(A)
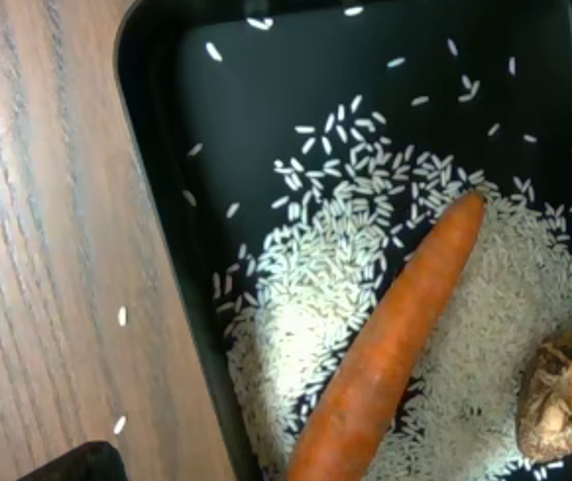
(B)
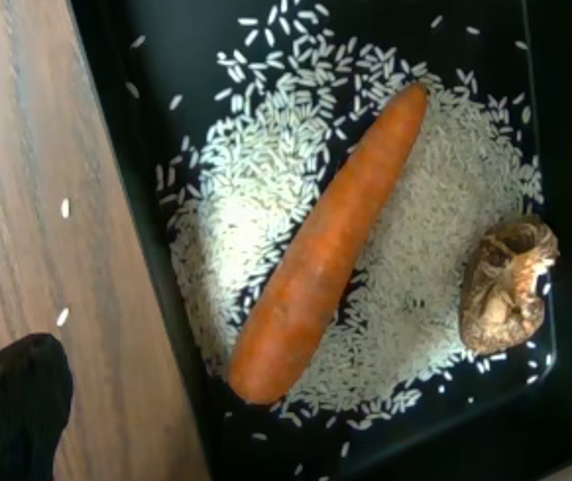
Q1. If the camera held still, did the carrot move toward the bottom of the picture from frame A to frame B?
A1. No

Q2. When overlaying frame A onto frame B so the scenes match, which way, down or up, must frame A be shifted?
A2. Up

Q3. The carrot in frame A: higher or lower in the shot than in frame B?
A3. Lower

